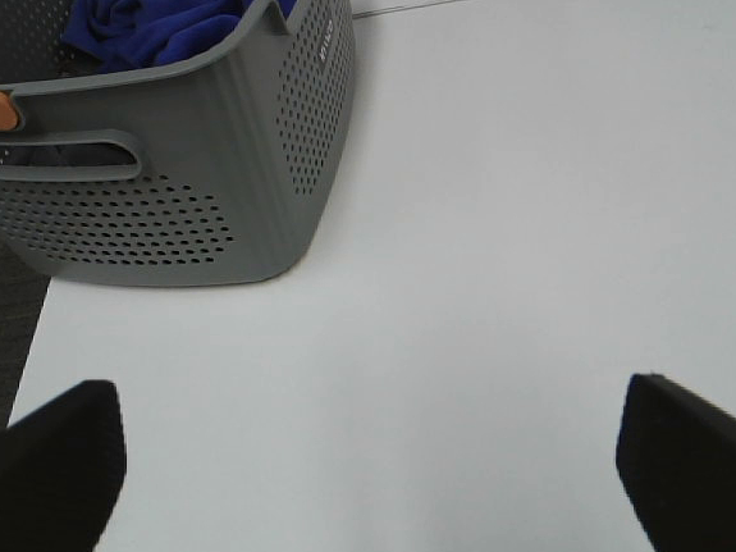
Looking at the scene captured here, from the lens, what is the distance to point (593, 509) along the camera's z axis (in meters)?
0.34

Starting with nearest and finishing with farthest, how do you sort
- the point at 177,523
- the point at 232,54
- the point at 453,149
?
the point at 232,54, the point at 177,523, the point at 453,149

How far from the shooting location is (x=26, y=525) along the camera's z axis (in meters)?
0.09

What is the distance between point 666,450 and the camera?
0.11 meters

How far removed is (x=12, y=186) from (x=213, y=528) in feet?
0.79

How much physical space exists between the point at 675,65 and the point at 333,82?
31.4cm

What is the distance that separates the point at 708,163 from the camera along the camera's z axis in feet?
1.60

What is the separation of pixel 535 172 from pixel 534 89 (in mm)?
111

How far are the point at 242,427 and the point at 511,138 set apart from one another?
1.054 ft

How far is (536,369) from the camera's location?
1.308ft

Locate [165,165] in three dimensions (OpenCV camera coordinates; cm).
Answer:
(-11.7, -6.4, 36.7)

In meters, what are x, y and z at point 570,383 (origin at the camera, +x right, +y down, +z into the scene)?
(0.124, 0.066, 0.389)

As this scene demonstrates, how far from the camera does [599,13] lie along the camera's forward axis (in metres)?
0.64

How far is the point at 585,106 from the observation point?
55.0 centimetres

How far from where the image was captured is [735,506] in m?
0.09

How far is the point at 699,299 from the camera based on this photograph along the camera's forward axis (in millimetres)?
414

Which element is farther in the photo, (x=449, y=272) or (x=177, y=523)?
(x=449, y=272)

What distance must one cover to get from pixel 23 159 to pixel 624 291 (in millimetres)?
393

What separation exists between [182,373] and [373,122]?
0.28 meters

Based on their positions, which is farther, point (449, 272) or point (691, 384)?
point (449, 272)

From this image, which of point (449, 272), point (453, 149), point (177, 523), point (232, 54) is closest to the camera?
point (232, 54)

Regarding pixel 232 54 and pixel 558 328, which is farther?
pixel 558 328

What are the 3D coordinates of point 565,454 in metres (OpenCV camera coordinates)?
(0.112, 0.101, 0.364)
